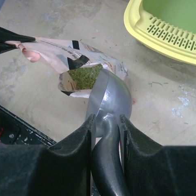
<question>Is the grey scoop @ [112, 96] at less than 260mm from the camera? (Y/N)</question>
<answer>Y</answer>
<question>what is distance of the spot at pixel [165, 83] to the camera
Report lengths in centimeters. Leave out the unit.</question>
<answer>44.1</answer>
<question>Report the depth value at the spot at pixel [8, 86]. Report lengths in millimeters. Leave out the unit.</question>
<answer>596</answer>
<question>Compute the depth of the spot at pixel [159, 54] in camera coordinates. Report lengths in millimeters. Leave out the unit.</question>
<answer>458</answer>
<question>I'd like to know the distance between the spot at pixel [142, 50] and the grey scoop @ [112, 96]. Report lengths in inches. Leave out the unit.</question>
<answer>14.3</answer>
